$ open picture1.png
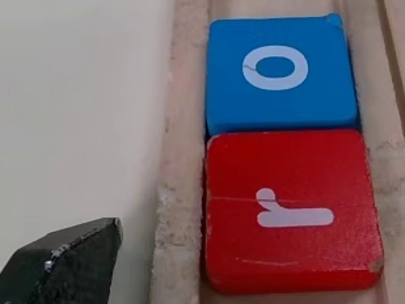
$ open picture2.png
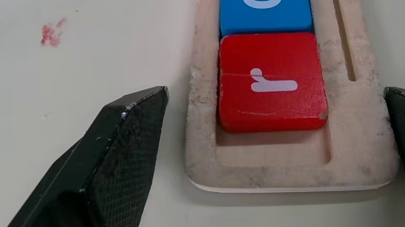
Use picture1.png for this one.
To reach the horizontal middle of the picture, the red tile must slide left.
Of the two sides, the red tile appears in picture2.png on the right.
